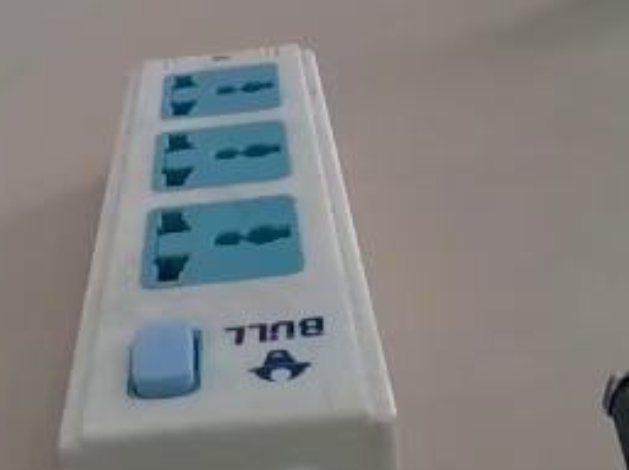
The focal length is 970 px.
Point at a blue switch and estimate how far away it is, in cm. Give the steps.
Location: (165, 353)
Opposite edges: (130, 359), (199, 359)
Apparent size = 199 − 130 = 69 px
True size ≈ 1.2 cm
Distance = focal length × true size ÷ apparent size = 970 × 1.2 ÷ 69 = 16.9 cm
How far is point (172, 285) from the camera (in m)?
0.189
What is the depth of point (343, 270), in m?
0.186
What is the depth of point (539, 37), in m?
0.357
